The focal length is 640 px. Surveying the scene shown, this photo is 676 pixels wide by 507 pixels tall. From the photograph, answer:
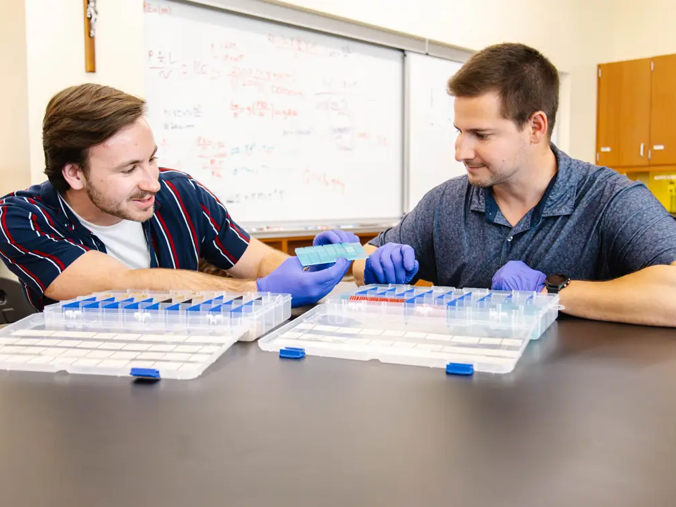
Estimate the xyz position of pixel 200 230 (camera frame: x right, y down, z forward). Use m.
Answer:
(-0.37, -0.06, 1.73)

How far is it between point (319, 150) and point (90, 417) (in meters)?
2.98

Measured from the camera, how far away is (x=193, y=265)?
5.67ft

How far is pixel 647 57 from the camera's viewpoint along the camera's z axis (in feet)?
17.0

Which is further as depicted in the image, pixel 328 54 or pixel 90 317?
pixel 328 54

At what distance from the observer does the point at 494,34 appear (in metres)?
4.44

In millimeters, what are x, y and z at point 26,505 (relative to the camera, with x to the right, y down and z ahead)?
(-226, 183, 462)

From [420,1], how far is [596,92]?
2.15 meters

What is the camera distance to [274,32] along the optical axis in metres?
3.23

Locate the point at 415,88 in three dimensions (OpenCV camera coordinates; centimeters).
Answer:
(48, -102, 396)

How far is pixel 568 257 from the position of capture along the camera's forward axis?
1460 mm

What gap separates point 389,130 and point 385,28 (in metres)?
0.60

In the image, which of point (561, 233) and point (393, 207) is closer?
point (561, 233)

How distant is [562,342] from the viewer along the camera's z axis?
944mm

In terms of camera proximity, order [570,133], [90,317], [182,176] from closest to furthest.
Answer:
1. [90,317]
2. [182,176]
3. [570,133]

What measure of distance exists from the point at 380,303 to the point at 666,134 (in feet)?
15.1

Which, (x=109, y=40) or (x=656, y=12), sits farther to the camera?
(x=656, y=12)

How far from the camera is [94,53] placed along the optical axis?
245 centimetres

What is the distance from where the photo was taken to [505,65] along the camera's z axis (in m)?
1.50

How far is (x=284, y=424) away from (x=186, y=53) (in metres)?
2.59

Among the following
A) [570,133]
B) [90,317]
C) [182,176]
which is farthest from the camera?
[570,133]

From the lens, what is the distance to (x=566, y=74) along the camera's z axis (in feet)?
16.5

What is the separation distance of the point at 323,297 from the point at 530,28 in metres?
4.07
